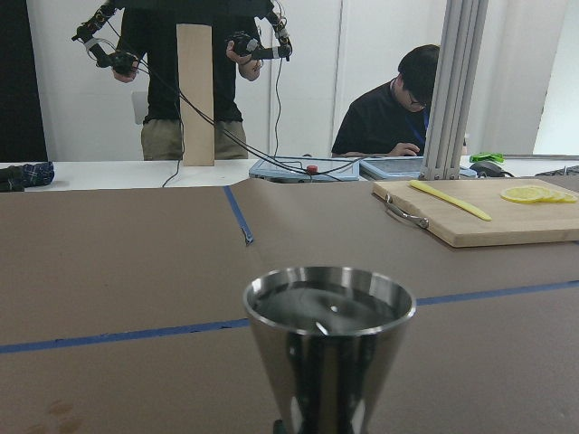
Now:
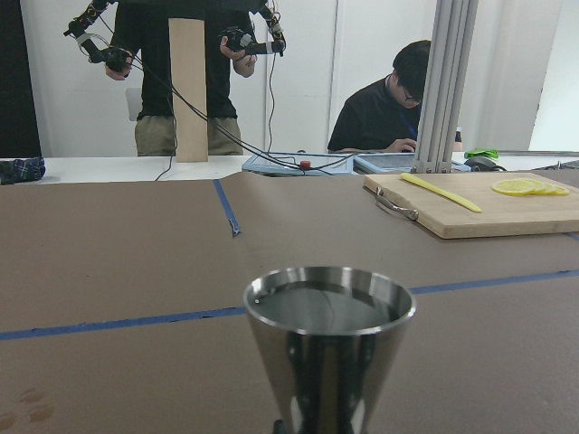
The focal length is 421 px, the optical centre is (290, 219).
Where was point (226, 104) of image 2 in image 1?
[232, 108]
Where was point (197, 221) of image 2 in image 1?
[210, 229]
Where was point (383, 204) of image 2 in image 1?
[393, 212]
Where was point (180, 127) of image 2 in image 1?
[187, 131]
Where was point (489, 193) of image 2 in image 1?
[498, 201]
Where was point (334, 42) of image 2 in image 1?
[338, 46]
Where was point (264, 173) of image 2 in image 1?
[271, 177]
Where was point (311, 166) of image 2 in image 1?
[318, 171]
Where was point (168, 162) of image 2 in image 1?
[176, 166]
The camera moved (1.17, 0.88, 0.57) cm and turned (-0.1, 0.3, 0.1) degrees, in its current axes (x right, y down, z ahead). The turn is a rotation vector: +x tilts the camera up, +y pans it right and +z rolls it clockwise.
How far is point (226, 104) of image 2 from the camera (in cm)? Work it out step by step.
In image 1: (232, 108)
Lens distortion: small
With the camera's turn undone = (232, 108) rotated by (0.1, -0.3, -0.1) degrees = (230, 107)
Disparity in x = 230 - 226 = 4 px, too small to triangulate
Depth ≈ 167.1 cm
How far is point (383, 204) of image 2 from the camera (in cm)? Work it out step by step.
In image 1: (393, 212)
Lens distortion: small
With the camera's turn undone = (393, 212) rotated by (0.1, -0.3, -0.1) degrees = (391, 211)
Disparity in x = 391 - 383 = 8 px, too small to triangulate
Depth ≈ 59.3 cm
